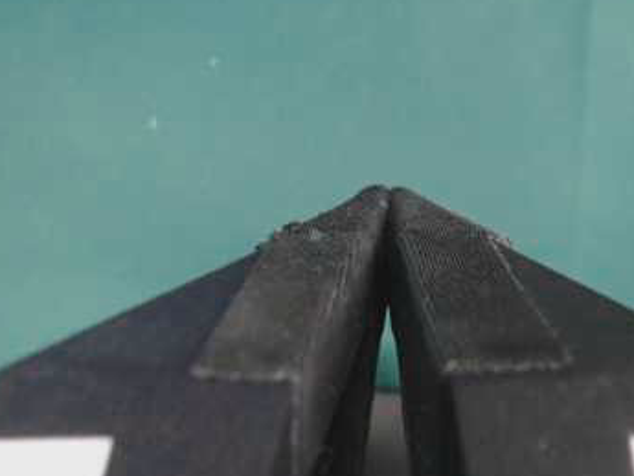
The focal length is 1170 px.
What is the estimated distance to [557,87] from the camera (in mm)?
435

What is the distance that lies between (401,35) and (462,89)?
3.0 cm

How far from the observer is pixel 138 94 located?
439 millimetres

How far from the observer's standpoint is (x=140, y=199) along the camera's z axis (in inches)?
17.66

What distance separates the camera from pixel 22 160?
0.446 m

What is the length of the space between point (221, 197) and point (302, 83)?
5.4 cm

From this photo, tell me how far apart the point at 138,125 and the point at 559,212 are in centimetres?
16.4

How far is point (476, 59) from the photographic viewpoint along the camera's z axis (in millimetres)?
433

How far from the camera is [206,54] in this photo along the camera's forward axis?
1.426 ft

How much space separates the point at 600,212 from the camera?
447mm

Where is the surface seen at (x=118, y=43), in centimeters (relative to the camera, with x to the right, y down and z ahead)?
(-7.4, -7.2, 43.4)

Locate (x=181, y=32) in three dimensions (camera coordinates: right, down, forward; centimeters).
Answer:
(-5.0, -7.6, 43.3)

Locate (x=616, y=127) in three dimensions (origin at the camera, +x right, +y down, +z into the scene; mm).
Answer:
(114, -42, 438)

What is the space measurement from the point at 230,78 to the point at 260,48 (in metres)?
0.016

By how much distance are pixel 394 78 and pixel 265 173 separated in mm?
61

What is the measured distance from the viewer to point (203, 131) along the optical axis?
17.39 inches

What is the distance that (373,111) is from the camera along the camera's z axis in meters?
0.439

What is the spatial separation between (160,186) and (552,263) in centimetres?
15.4
